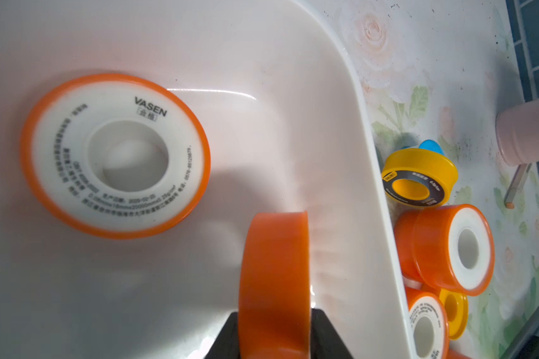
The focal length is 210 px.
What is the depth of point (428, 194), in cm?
18.7
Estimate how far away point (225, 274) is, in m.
0.130
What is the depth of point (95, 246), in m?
0.105
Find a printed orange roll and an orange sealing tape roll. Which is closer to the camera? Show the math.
Printed orange roll: at (273, 286), depth ≈ 7.2 cm
Orange sealing tape roll: at (427, 314), depth ≈ 19.3 cm
Compare the depths: 7.2 < 19.3
Closer to the camera: printed orange roll
